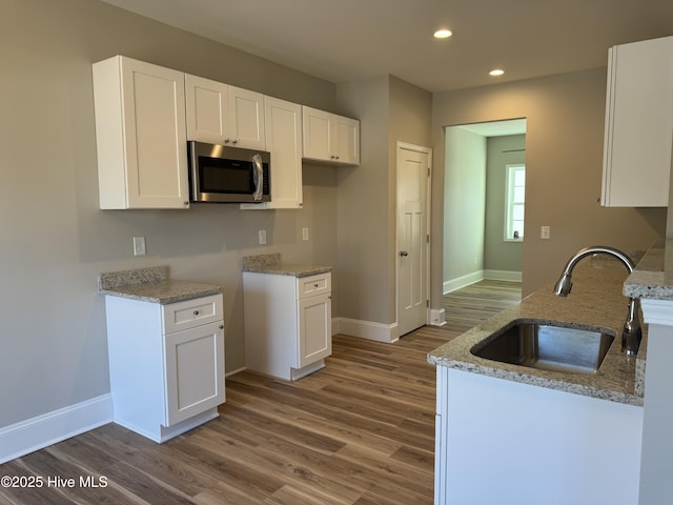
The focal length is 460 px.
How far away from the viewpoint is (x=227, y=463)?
253 centimetres

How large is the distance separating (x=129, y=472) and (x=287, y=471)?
83 centimetres

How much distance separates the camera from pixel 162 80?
2.88m

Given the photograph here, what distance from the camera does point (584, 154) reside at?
4.44m

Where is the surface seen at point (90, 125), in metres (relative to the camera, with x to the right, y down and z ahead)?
(-1.51, -0.78, 2.83)

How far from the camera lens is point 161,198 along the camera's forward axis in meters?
2.90

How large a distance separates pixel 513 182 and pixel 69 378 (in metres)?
7.92

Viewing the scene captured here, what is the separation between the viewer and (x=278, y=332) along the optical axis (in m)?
3.75

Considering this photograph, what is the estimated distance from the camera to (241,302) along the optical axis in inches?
154

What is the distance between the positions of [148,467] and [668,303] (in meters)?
2.51

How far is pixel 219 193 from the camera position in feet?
10.6

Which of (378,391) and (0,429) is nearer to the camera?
(0,429)

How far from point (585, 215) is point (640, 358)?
3716 mm

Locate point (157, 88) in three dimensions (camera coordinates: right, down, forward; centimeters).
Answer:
(-111, -101, 285)

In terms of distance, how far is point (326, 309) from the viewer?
3924 millimetres

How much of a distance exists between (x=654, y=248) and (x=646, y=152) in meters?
0.72

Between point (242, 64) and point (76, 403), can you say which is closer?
point (76, 403)

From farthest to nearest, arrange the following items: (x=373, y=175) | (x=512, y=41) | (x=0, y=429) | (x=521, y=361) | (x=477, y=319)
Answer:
(x=477, y=319) → (x=373, y=175) → (x=512, y=41) → (x=0, y=429) → (x=521, y=361)

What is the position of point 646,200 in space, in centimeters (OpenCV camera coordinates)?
(141, -24, 210)

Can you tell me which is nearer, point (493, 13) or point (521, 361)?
point (521, 361)

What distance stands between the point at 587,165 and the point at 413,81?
1.89 meters

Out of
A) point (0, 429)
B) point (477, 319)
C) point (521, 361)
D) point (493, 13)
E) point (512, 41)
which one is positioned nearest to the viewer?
point (521, 361)

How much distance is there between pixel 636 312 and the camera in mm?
1562
